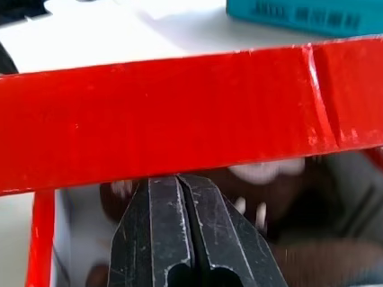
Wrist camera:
- If I'm looking through this camera, how far away is the spot at [281, 205]? Answer in a sentence.
- The spot at [281, 205] appears at a camera distance of 19.9 cm.
- The spot at [72, 163] to the spot at [86, 103], how far? Reply in plain English.
- Straight-line distance, the spot at [72, 163] to the spot at [86, 103]: 1.6 cm.
- The spot at [129, 9] or the spot at [86, 103], farther from camera? Answer in a sentence.
- Of the spot at [129, 9] and the spot at [86, 103], the more remote from the camera is the spot at [129, 9].
- How far away from the viewer does the spot at [72, 163] sit? Answer in a sentence.
- The spot at [72, 163] sits 8.5 cm from the camera.
- How far is the spot at [217, 72] from where the picture was taken? Answer in a sentence.
- The distance between the lens and the spot at [217, 72] is 9.5 cm.
